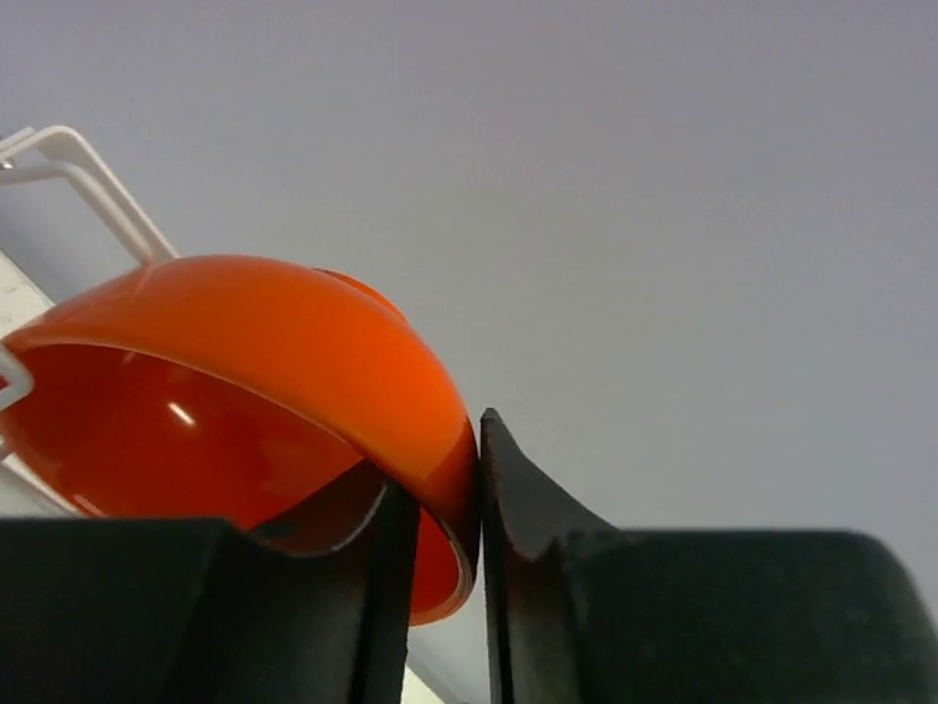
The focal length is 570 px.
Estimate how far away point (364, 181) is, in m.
0.26
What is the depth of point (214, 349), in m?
0.09
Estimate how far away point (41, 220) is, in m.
0.33
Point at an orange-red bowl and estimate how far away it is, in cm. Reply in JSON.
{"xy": [249, 365], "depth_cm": 8.9}
